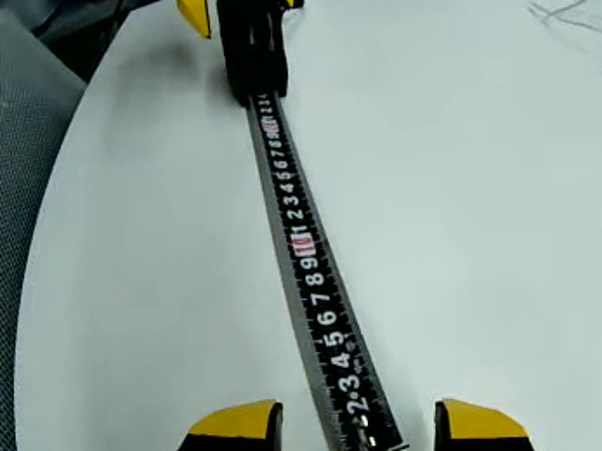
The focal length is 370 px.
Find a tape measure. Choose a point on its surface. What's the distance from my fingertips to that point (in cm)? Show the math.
Where the fingertips would meet: pixel (368, 389), depth: about 12.5 cm
Tape measure: pixel (347, 391), depth: about 13.6 cm
Ahead = object depth - fingertip depth = 13.6 - 12.5 = 1.1 cm
Right of the fingertips: about -0.8 cm
Down from the fingertips: about 0.6 cm
Straight-line distance = sqrt(ahead^2 + right^2 + down^2) = sqrt(1.1^2 + (-0.8)^2 + 0.6^2) = 1.5 cm
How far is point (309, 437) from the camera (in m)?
0.130
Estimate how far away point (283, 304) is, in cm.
16.5
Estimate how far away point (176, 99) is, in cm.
28.0
